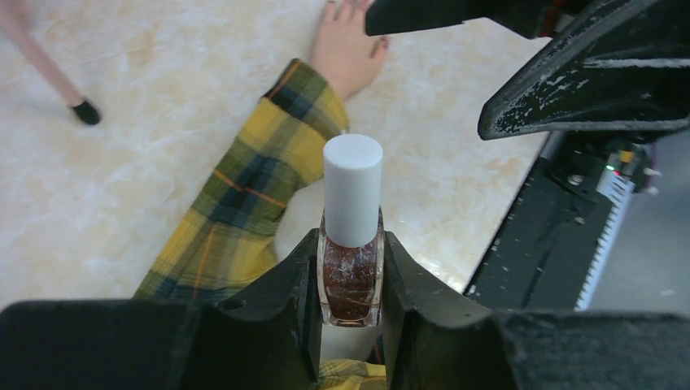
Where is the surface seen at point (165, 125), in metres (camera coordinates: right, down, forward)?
(-0.197, -0.074, 0.373)

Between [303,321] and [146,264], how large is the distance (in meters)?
0.30

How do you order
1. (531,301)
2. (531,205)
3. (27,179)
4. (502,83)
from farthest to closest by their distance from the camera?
(502,83), (531,205), (531,301), (27,179)

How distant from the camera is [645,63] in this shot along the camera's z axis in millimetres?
114

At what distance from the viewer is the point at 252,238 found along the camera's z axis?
0.31 m

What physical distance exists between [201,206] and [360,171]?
262 mm

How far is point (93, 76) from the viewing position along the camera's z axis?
373mm

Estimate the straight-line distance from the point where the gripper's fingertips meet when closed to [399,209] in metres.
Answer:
0.25

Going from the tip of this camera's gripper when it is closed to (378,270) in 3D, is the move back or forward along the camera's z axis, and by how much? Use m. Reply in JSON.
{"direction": "back", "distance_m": 0.037}

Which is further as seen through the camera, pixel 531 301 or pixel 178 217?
pixel 531 301

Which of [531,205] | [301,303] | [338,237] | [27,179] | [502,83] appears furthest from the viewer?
[502,83]

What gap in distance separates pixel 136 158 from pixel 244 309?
0.35 meters

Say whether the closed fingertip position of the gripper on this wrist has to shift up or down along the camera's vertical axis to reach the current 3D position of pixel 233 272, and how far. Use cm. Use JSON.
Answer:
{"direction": "down", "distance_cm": 4.6}

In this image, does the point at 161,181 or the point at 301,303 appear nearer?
the point at 301,303

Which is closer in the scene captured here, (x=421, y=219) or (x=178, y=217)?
(x=178, y=217)

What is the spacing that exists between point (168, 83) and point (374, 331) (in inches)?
13.67

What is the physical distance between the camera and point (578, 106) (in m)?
0.12

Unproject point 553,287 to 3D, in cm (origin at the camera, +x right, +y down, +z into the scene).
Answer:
(23.1, 10.5, 39.8)

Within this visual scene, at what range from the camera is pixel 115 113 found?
36.6 centimetres

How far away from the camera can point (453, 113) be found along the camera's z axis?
0.45 m

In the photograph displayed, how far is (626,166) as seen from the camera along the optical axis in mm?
481

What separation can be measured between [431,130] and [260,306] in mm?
398

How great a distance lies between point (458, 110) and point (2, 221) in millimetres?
496

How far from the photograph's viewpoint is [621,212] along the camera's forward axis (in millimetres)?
452

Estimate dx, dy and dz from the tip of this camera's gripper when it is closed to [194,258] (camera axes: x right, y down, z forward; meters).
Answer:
(-0.131, 0.034, 0.146)

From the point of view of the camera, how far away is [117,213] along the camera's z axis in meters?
0.34

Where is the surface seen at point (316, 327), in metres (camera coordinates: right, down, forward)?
(-0.011, 0.041, 0.110)
